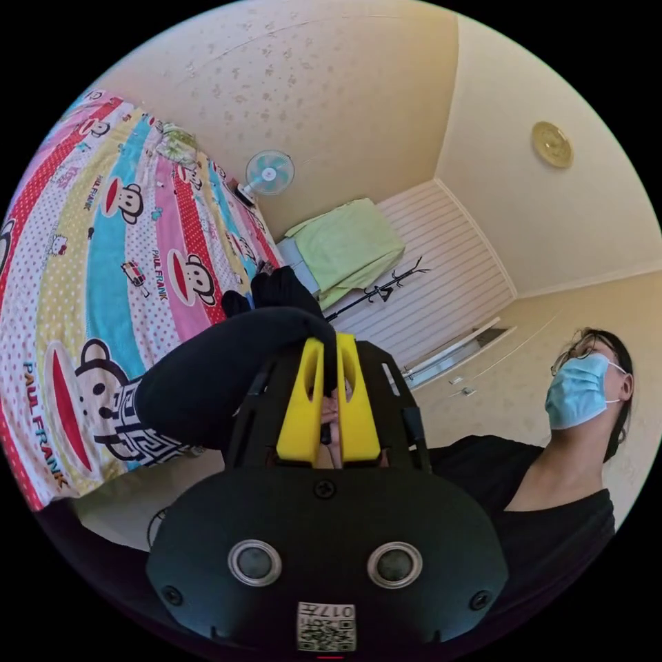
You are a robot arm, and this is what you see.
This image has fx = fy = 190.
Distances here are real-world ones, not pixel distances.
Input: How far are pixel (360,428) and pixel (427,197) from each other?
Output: 3.49 m.
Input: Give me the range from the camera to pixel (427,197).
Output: 2.35 m.
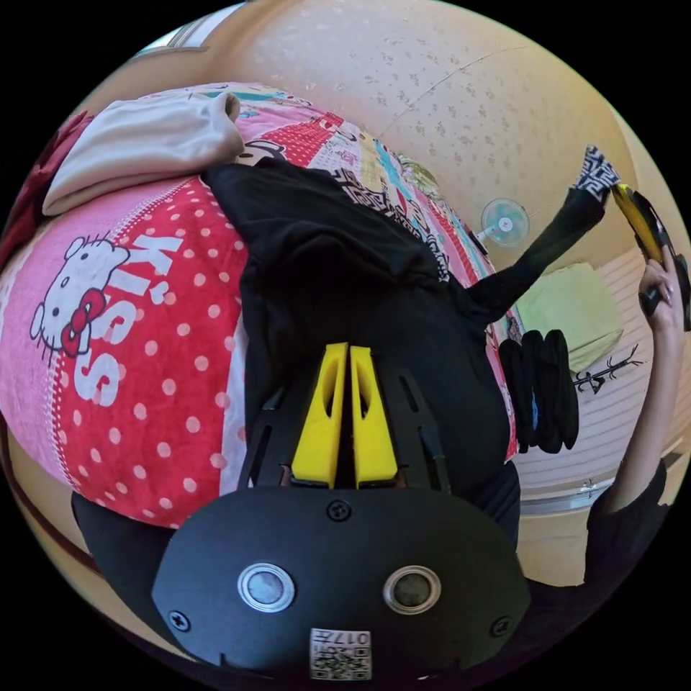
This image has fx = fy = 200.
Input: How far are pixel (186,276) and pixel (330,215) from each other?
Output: 0.17 m.
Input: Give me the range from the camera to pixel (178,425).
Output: 0.08 m.
